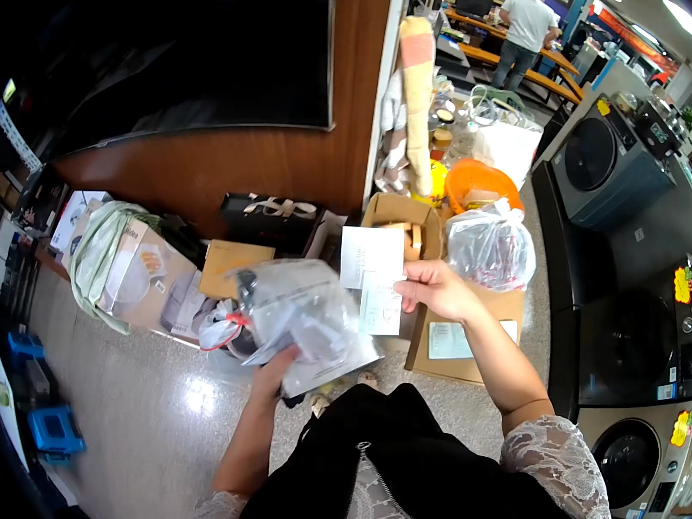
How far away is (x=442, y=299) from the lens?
0.962ft

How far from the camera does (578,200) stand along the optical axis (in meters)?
1.182

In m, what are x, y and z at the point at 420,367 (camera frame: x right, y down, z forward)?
(0.154, 0.228, 0.510)

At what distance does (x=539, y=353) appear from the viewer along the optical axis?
121.3cm

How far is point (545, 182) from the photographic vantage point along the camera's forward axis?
4.929 feet

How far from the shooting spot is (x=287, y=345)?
1.199ft

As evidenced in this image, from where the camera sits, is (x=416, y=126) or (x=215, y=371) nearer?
(x=416, y=126)

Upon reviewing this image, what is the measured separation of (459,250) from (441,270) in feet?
0.798

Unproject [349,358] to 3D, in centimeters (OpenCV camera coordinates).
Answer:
(0.3, 14.4, 36.9)

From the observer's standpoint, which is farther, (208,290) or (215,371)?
(208,290)

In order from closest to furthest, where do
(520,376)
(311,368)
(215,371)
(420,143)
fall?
(520,376), (311,368), (420,143), (215,371)

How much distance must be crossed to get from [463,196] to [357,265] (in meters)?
0.581

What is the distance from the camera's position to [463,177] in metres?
0.726

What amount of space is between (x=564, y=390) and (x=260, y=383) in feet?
4.908

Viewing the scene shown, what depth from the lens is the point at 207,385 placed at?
1.211 meters

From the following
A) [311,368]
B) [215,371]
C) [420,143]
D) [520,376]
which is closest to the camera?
[520,376]

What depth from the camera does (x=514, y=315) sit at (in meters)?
0.539

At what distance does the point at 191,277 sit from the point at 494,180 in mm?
999

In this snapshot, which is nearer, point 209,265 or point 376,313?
point 376,313

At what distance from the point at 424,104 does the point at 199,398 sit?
5.284 feet

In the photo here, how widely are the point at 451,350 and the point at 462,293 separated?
0.921ft

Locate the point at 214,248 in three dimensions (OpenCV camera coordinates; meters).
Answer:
(-0.403, -0.037, 0.741)

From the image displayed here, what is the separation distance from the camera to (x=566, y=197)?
128.8cm
